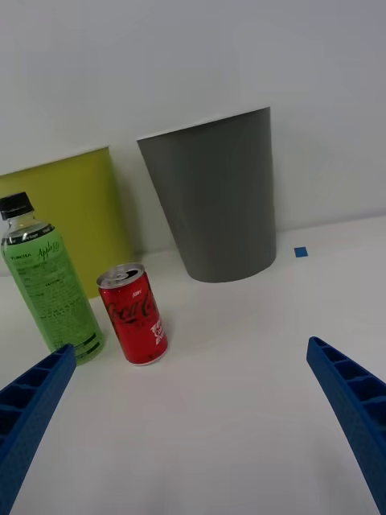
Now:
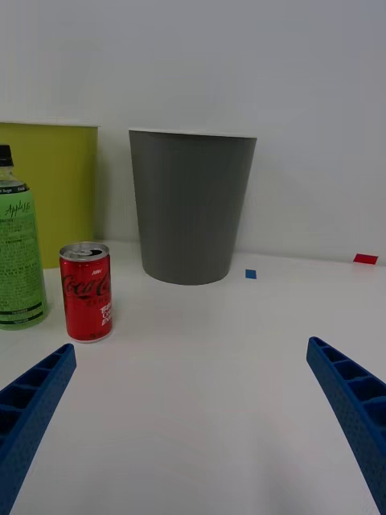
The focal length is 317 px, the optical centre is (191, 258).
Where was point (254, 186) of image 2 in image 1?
[281, 158]
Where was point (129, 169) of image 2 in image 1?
[149, 178]
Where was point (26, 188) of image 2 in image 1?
[52, 228]
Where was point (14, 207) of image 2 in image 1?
[43, 249]
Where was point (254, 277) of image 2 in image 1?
[304, 254]
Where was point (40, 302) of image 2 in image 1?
[94, 334]
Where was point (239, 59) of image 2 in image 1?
[230, 30]
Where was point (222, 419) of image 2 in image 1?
[304, 423]
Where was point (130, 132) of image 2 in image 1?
[139, 142]
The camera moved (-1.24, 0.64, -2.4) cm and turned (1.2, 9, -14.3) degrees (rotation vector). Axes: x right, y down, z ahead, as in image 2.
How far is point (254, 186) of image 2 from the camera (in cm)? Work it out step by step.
In image 1: (281, 158)
Lens distortion: small
Corrected for the turn = (281, 158) rotated by (-1.2, -9, 14.3) degrees = (249, 187)
Disparity in x = 249 − 254 = -5 px, too small to triangulate
Depth by eye ≈ 61.4 cm
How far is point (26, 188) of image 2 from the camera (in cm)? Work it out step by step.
In image 1: (52, 228)
Lens distortion: small
Corrected for the turn = (52, 228) rotated by (-1.2, -9, 14.3) degrees = (1, 190)
Disparity in x = 1 − 26 = -25 px
Pixels from centre = 1 − 191 = -190 px
Depth = (focal length × move right − pixels from centre × move ahead) / disparity = (317 × (-1.24) − (-190) × (-2.4)) / (-25) = (-393.08 − 456) / (-25) = -849.08 / (-25) = 34.0 cm
